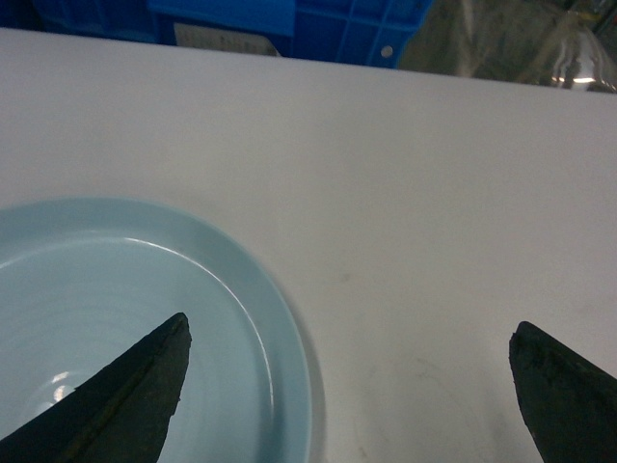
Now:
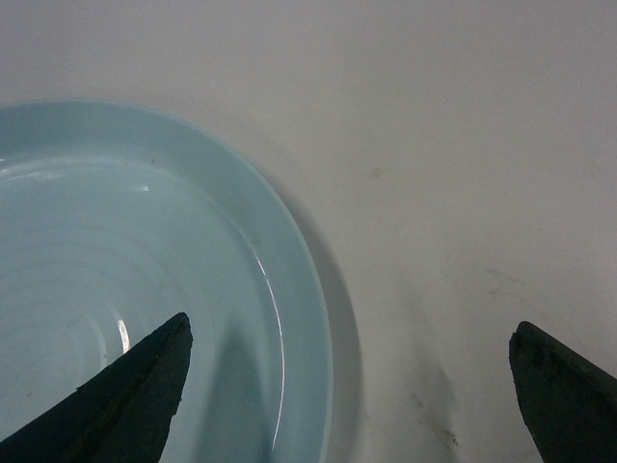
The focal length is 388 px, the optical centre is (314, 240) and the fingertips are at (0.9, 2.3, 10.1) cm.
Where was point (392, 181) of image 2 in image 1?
[357, 285]
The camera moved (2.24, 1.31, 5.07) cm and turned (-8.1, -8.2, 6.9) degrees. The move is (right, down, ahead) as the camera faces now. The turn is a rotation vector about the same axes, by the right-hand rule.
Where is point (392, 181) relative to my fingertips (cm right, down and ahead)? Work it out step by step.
In image 1: (357, 285)
Lens distortion: small
Without the rotation = (357, 285) rotated by (8.1, 8.2, -6.9) degrees = (416, 221)
Shift in y = 221 − 181 = 40 px
Pixels from centre = 221 − 240 = -19 px
Depth = (focal length × move down − pixels from centre × move ahead) / shift = (388 × 1.31 − (-19) × 5.07) / 40 = (508.28 − (-96.33)) / 40 = 604.61 / 40 = 15.1 cm
Right of the camera = (x − centre x) × depth / focal length = (392 − 314) × 15.1 / 388 = 3.0 cm
Down from the camera = (y − centre y) × depth / focal length = (181 − 240) × 15.1 / 388 = -2.3 cm
Offset = (right, down, depth) − fingertips = (3.0, -2.3, 15.1) − (0.9, 2.3, 10.1) = (2.1, -4.6, 5.0) cm
Between the fingers? no
